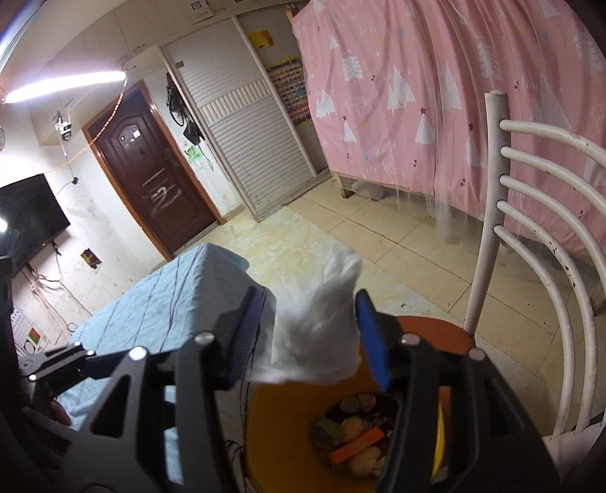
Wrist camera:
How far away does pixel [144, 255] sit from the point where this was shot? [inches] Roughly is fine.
Estimated at 92 in.
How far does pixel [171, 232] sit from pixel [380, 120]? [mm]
They're about 2502 mm apart.
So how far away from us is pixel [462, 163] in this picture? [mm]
Looks like 777 mm.
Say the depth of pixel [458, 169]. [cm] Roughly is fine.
About 81 cm from the camera.
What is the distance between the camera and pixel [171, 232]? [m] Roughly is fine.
Close to 2.47 m.
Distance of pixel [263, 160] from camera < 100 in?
yes
